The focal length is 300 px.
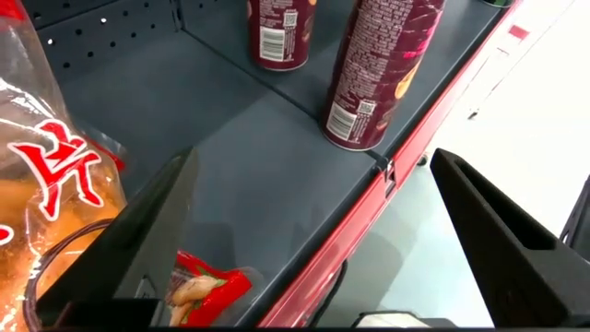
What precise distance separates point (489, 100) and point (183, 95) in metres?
2.01

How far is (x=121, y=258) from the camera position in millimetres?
72

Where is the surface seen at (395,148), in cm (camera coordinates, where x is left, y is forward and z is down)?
(-10.0, 30.4, -2.3)

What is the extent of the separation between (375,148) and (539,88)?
2.21m

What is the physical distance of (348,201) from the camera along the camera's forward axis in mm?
264

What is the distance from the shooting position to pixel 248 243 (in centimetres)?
23.3

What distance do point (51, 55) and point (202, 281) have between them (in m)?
0.26

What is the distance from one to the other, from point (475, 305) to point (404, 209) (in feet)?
1.46

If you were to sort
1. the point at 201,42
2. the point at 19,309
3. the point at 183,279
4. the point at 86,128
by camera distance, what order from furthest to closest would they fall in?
the point at 201,42 → the point at 86,128 → the point at 183,279 → the point at 19,309

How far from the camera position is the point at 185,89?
1.039 ft

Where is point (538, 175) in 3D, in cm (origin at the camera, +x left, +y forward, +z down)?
(-126.3, 156.7, 2.1)

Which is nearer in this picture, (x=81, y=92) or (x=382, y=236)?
(x=81, y=92)

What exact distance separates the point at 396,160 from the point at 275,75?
0.16m

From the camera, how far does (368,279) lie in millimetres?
1142

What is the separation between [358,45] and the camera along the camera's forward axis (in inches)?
8.44

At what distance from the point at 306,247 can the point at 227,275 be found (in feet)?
0.21

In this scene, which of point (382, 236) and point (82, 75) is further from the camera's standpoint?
point (382, 236)

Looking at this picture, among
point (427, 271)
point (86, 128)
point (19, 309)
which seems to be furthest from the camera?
point (427, 271)

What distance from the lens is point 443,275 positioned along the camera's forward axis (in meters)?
1.22

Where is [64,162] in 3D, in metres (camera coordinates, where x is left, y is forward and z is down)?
(0.117, 0.154, -0.004)

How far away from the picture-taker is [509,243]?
8.3 cm

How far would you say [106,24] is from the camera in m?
0.31

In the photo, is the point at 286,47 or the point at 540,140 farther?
the point at 540,140
